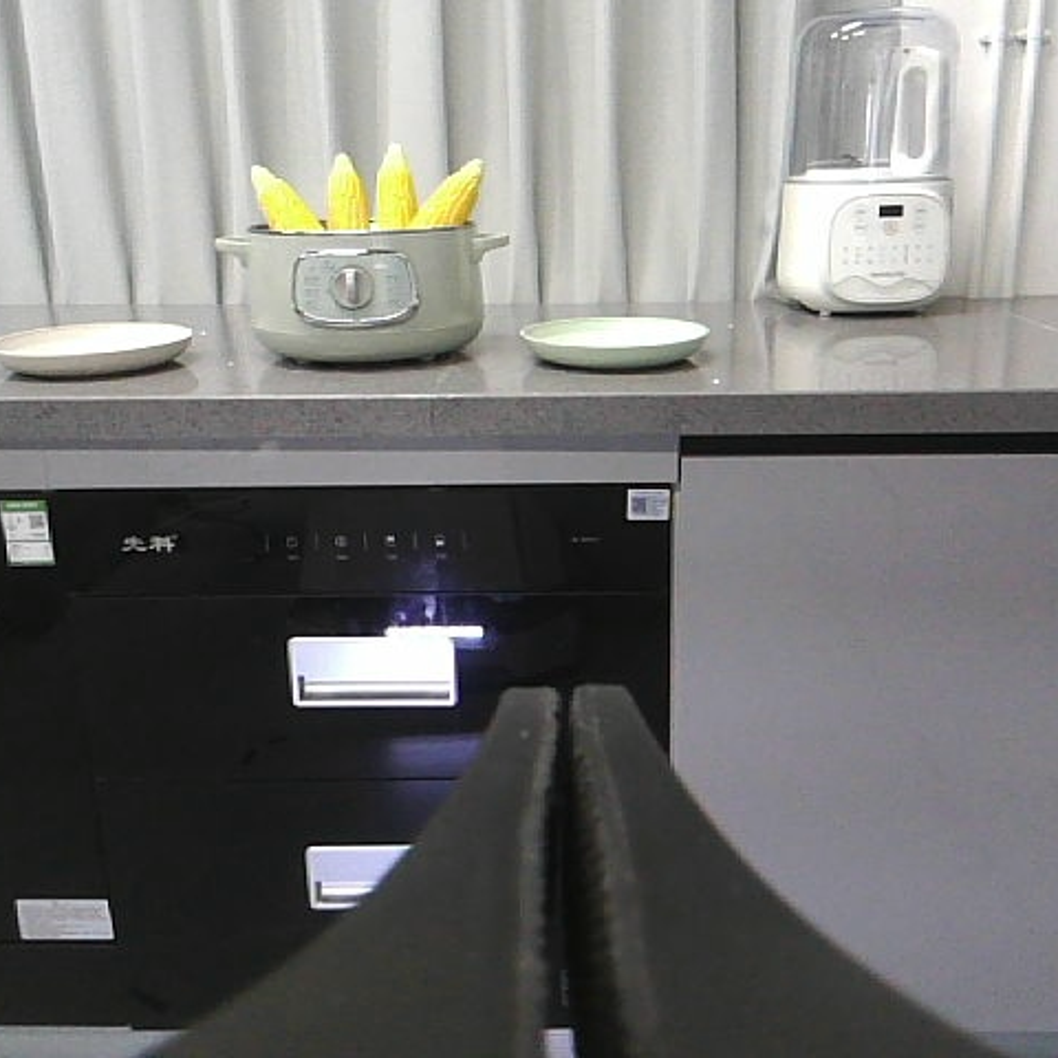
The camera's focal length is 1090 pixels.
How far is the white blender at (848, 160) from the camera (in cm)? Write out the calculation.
Actual size ≈ 21.3 cm
Edge pixels: (784, 160), (947, 161)
Size in the image = √((947 - 784)² + (161 - 160)²) = 163 px
Depth = focal length · actual size / size in the image = 1090 · 21.3 / 163 = 142.4 cm
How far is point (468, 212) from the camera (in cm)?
118.7
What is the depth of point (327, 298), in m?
1.060
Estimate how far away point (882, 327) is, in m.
1.323
